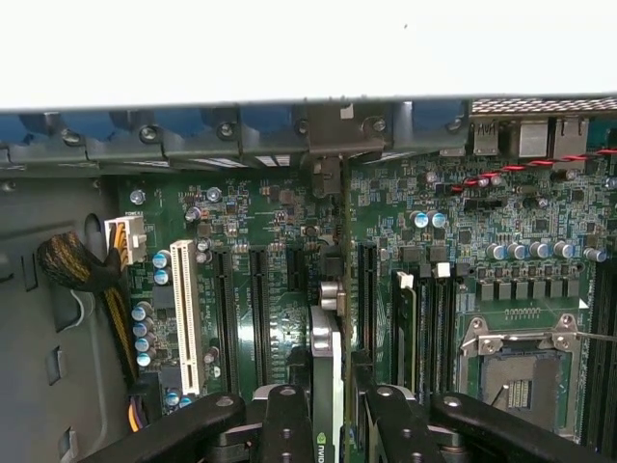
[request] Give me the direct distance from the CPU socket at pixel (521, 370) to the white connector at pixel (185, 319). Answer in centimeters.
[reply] Roughly 20.3 centimeters.
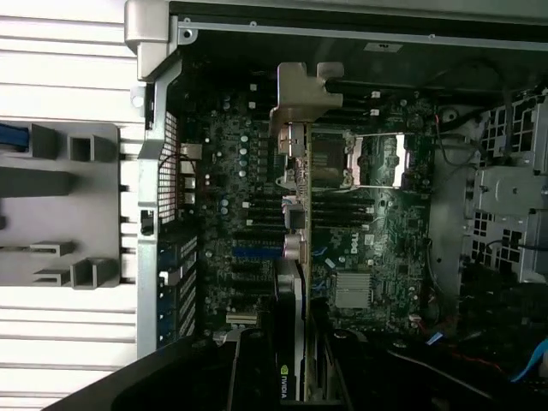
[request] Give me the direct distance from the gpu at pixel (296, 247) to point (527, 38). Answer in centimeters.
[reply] Roughly 26.6 centimeters.
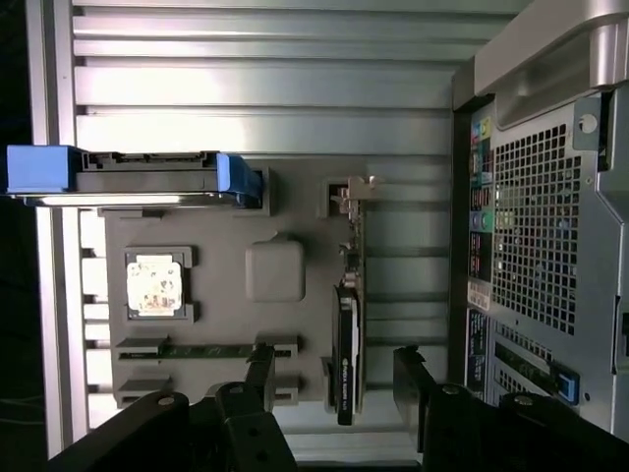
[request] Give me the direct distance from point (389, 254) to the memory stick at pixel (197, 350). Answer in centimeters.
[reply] Roughly 18.0 centimeters.
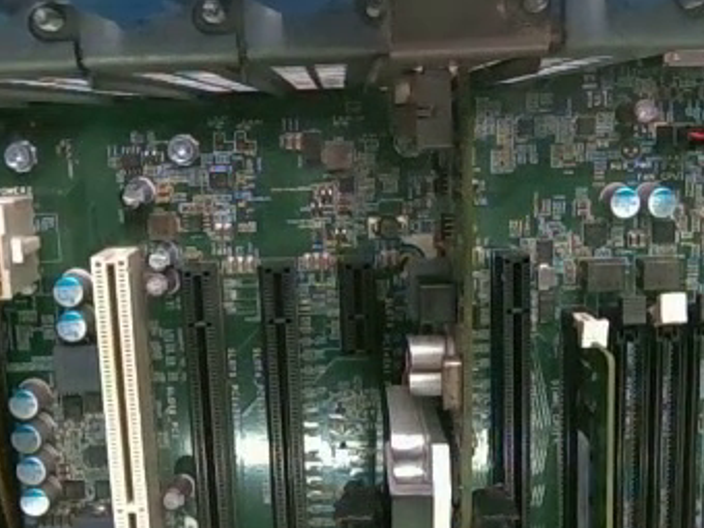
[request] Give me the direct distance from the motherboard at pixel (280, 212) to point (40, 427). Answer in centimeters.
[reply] Roughly 8.6 centimeters.
